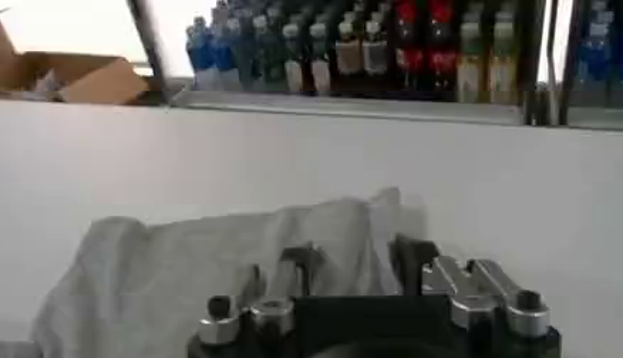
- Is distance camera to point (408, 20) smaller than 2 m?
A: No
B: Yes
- B
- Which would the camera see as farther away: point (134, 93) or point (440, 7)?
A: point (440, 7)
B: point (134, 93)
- B
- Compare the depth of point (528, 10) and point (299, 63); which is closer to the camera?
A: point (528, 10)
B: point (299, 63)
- A
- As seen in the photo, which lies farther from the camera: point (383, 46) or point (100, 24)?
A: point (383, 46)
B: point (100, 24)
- B
